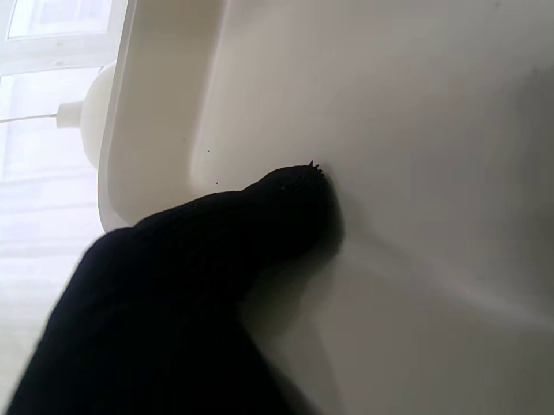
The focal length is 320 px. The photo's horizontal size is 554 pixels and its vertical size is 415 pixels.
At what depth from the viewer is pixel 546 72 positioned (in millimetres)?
82

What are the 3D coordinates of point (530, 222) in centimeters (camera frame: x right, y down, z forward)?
(6.7, 0.4, 8.3)

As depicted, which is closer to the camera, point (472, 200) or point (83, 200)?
point (472, 200)

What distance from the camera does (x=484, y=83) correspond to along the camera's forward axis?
91 mm

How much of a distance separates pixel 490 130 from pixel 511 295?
0.150 ft

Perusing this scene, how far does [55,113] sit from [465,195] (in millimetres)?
399

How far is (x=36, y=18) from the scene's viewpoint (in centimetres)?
37.2

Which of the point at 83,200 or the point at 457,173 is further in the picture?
the point at 83,200

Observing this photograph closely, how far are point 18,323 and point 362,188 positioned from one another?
0.370m

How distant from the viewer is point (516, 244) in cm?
8.5

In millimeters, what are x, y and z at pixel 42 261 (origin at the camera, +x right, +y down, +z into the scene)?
(-235, 55, 310)

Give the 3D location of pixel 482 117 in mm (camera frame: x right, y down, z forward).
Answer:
(59, -26, 91)

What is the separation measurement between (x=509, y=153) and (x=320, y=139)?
0.200ft

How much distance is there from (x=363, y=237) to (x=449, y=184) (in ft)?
0.105

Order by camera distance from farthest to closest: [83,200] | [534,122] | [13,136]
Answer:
1. [13,136]
2. [83,200]
3. [534,122]

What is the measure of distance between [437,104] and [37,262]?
0.372 metres

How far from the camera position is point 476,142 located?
0.302 ft

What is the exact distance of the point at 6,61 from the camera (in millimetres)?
375

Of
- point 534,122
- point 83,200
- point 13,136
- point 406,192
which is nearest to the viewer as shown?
point 534,122

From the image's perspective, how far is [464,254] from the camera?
9.3cm

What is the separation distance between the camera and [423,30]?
0.332 feet

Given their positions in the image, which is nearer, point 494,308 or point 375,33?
point 494,308

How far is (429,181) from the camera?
100 mm
